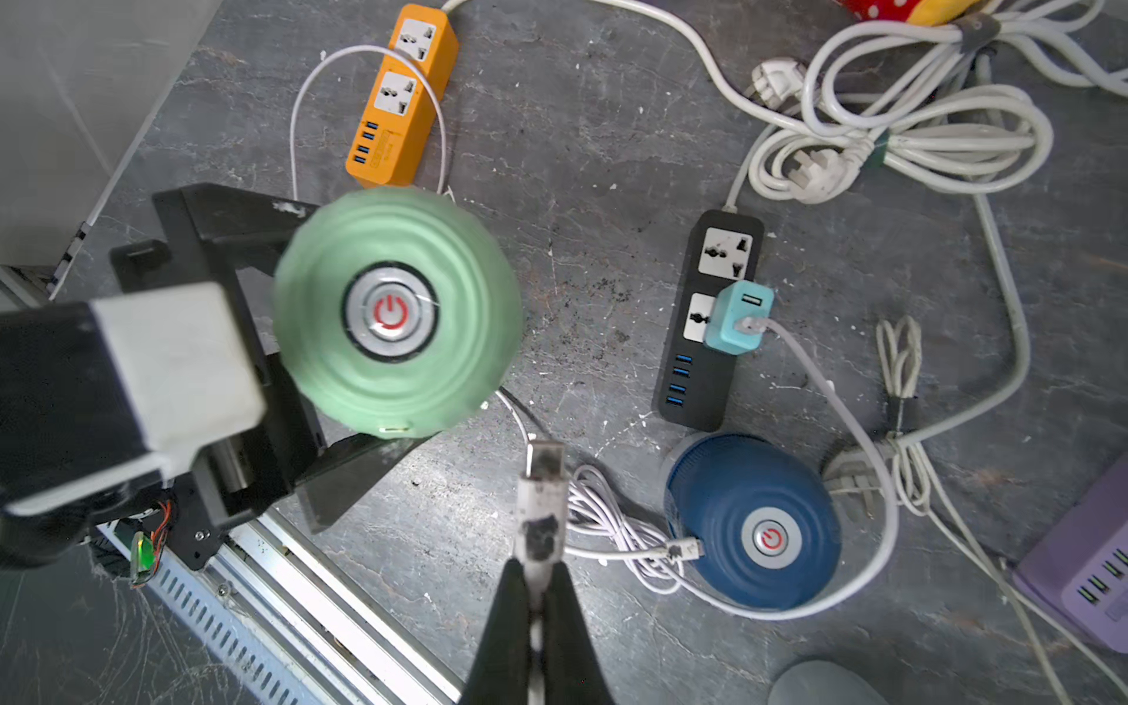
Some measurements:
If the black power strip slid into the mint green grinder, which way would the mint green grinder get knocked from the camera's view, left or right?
left

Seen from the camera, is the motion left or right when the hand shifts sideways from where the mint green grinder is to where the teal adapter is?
right

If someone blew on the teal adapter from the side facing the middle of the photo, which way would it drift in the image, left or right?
right

